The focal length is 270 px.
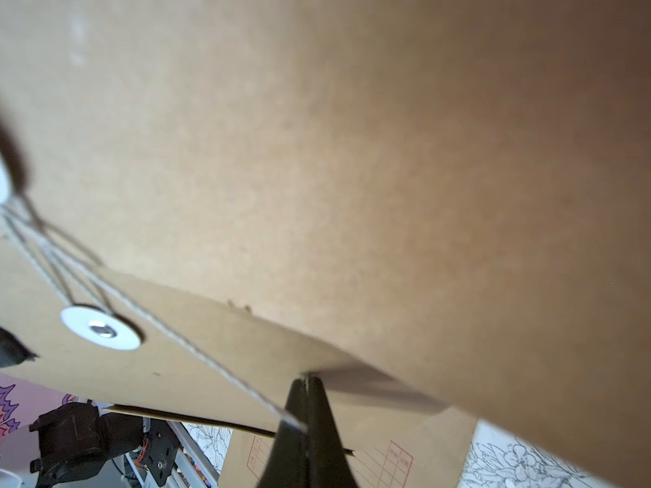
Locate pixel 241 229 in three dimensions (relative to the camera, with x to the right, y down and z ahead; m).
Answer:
(-0.014, -0.002, 0.045)

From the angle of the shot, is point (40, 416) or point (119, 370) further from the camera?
point (40, 416)

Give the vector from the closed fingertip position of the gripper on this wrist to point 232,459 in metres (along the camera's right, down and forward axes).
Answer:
(-0.118, 0.217, 0.264)

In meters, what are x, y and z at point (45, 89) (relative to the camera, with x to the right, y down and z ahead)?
(-0.039, -0.020, 0.035)

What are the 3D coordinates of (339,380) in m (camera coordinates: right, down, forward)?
(0.004, 0.046, 0.100)

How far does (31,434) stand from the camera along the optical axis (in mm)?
340

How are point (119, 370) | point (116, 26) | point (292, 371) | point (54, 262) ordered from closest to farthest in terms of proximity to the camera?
point (116, 26) → point (54, 262) → point (292, 371) → point (119, 370)

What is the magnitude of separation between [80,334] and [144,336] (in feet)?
0.080

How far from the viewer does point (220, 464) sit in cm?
37.1

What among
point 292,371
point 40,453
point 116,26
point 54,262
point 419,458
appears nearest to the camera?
point 116,26

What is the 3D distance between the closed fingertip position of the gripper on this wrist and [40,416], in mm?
496

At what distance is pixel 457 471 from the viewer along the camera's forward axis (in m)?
0.236

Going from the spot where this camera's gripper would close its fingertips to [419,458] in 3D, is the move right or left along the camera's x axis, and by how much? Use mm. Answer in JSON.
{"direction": "right", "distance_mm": 88}

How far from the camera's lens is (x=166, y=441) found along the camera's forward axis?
423 mm

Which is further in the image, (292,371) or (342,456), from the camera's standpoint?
(292,371)

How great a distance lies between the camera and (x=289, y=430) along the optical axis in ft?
0.235

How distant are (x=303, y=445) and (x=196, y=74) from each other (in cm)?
7.5

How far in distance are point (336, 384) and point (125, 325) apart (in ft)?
0.245

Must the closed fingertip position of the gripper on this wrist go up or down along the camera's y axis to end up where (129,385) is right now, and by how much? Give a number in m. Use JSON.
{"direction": "down", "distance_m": 0.021}

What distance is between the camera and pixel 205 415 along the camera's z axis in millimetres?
182

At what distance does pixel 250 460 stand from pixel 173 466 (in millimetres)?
181

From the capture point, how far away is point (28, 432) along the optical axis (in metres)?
0.339

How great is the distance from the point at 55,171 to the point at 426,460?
0.307m

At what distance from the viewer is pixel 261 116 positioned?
0.036m

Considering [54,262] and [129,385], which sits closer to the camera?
[54,262]

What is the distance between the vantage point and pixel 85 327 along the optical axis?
85mm
